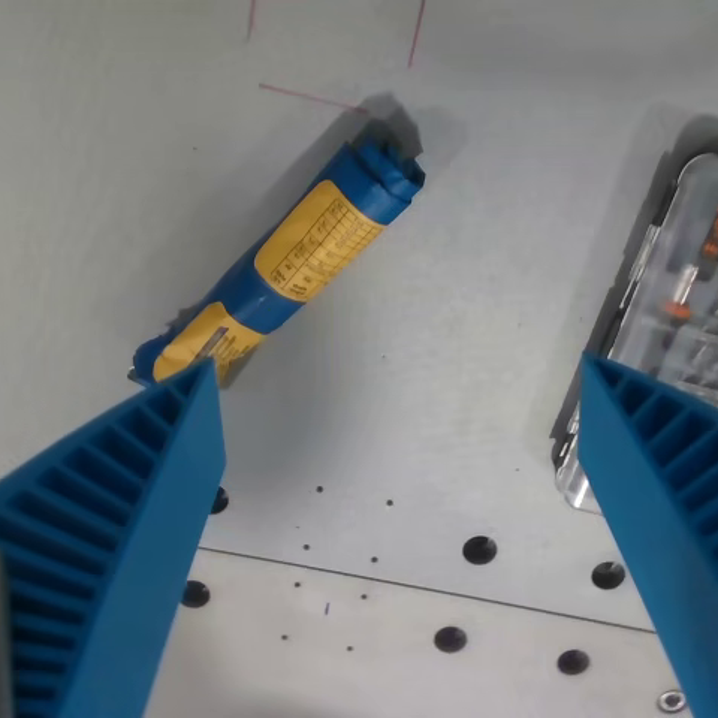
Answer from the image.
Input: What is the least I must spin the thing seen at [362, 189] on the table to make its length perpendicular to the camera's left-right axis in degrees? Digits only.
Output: 42
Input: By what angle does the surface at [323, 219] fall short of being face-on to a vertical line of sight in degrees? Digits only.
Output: 35
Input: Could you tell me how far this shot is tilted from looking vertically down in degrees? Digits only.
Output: 26
